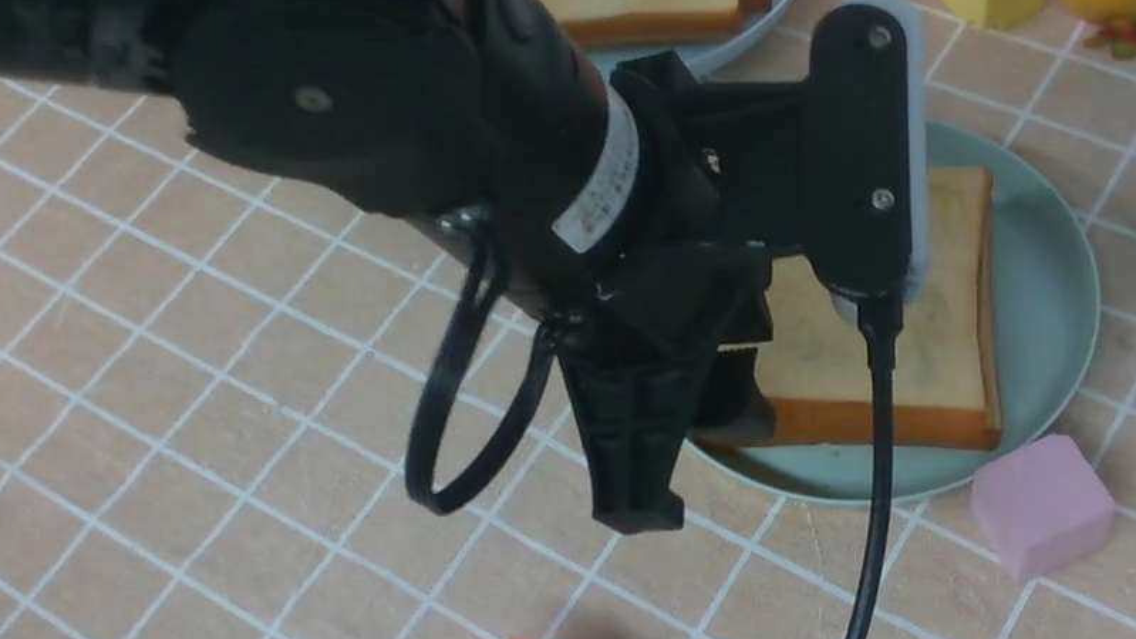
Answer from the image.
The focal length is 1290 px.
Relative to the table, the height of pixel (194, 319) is 0 mm.
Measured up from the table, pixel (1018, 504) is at 34 mm.
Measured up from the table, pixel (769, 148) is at 190 mm.
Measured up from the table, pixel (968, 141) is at 19 mm.
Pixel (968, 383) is 47 mm above the table.
